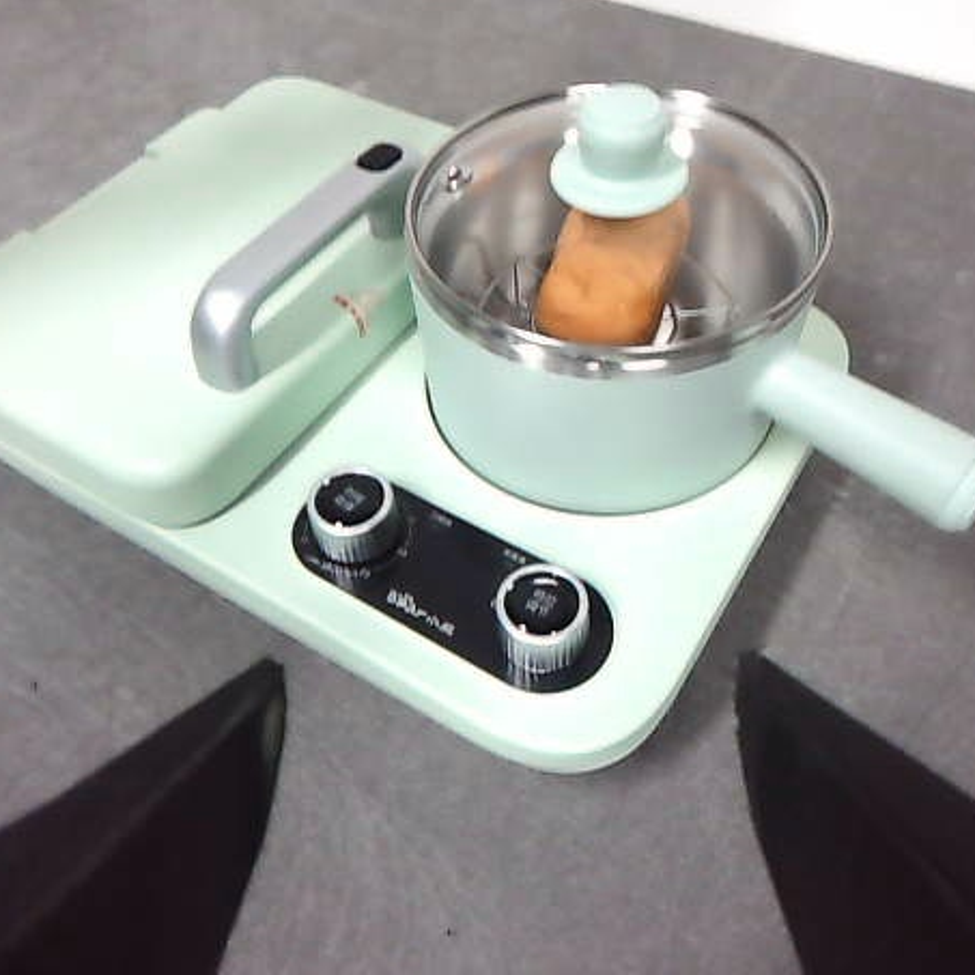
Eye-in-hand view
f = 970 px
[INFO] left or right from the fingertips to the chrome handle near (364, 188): left
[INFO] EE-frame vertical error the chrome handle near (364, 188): 1 inch up
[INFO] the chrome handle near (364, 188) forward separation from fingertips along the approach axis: 12 inches
